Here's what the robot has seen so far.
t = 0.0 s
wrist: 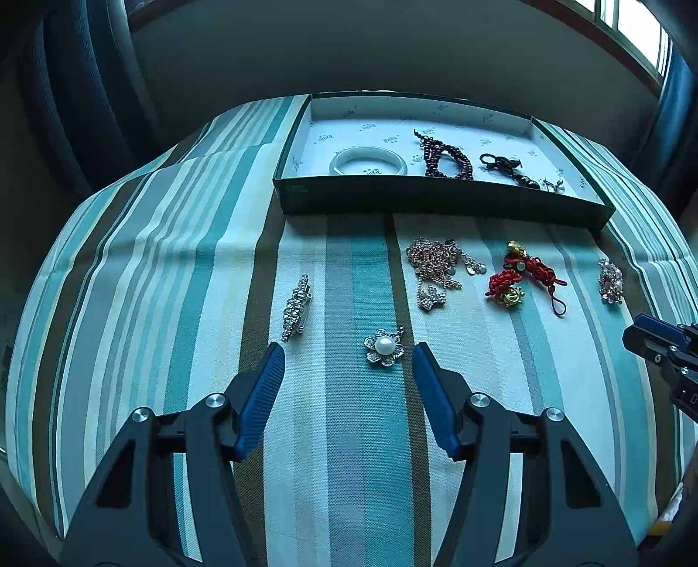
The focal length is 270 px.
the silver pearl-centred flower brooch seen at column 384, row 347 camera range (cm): 14
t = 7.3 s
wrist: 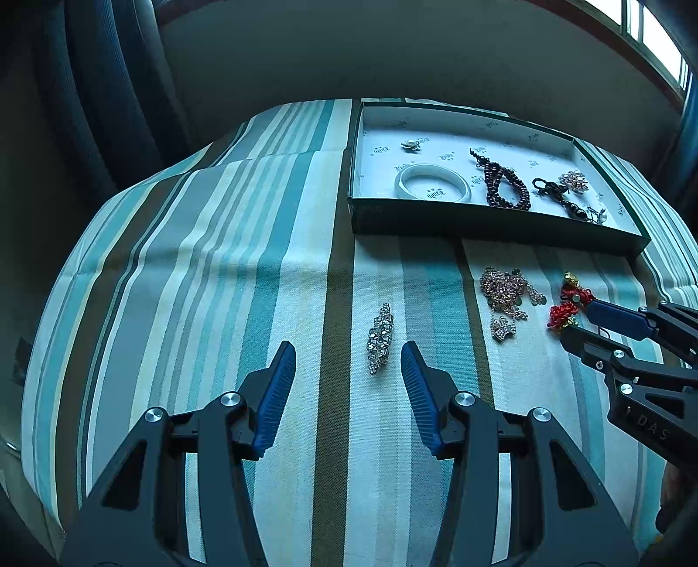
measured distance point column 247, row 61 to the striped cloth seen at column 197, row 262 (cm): 67
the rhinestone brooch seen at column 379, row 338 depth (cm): 15
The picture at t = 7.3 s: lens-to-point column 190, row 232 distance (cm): 22
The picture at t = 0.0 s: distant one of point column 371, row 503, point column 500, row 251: point column 500, row 251
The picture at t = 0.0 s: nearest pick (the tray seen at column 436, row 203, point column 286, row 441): point column 286, row 441
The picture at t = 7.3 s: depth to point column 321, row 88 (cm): 58
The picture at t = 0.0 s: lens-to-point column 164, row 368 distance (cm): 13
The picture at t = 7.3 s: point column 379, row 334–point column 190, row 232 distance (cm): 20
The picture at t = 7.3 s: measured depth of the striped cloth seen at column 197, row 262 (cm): 19
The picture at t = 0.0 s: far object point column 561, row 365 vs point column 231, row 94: point column 231, row 94
